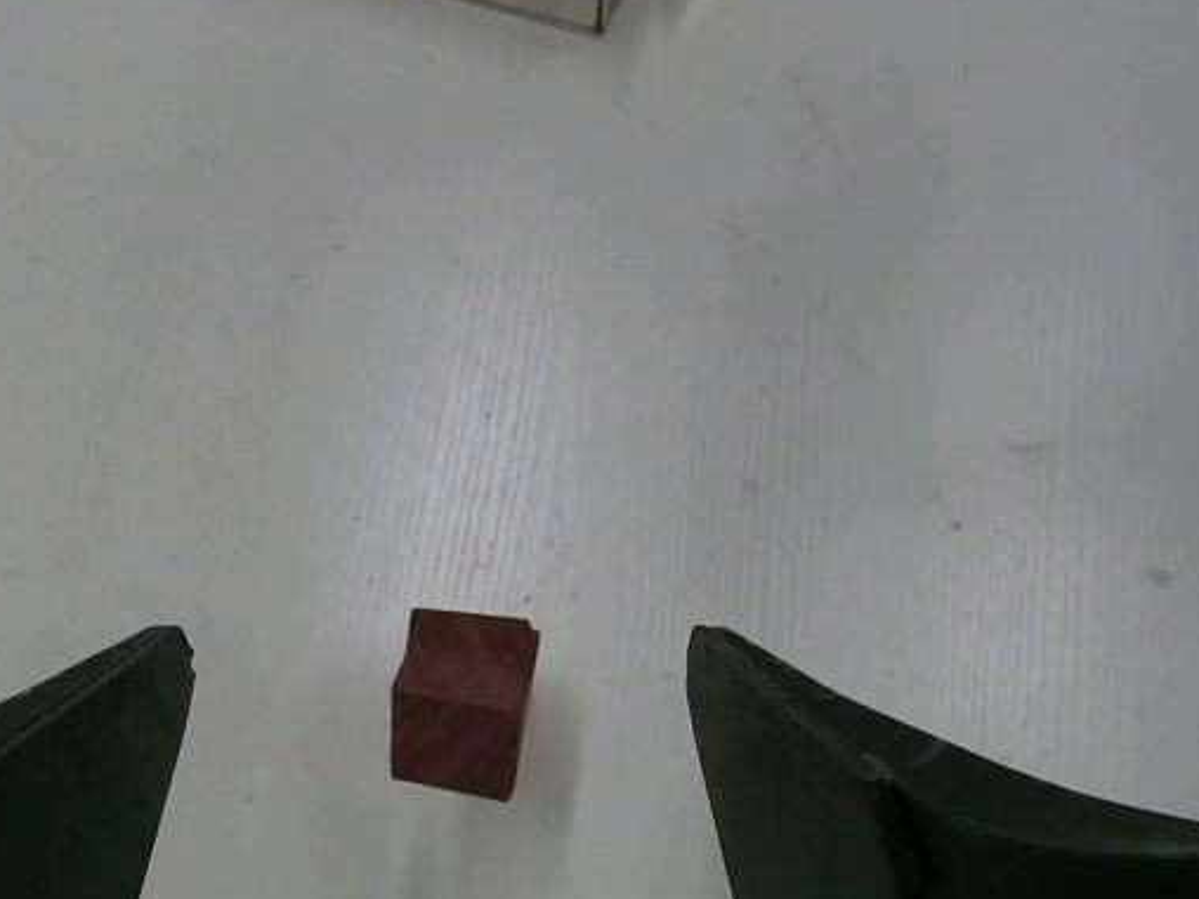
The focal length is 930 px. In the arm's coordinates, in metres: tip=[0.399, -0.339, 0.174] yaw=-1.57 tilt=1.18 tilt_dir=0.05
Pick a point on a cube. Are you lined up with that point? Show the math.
Cube: pixel (468, 699)
Where the gripper would land if lowered straight down: (472, 695)
Offset right in the image ≈ -0.001 m
Offset up in the image ≈ -0.001 m
Image right, in the arm's axes = (cos(yaw), sin(yaw)) = (cos(-1.57), sin(-1.57)) = (0.001, -1.000)
Image up, in the arm's axes = (-sin(yaw), cos(yaw)) = (1.000, 0.001)
Move = offset right · image right + offset up · image up = -0.001 · (0.001, -1.000) + (-0.001) · (1.000, 0.001) = (-0.001, 0.001) m
Goal = tip + move = (0.399, -0.339) + (-0.001, 0.001) = (0.398, -0.338) m
Length of the move = √((-0.001)² + 0.001²) = 0.001 m
Lined up (within 0.02 m)? 0.001 < 0.02, so yes
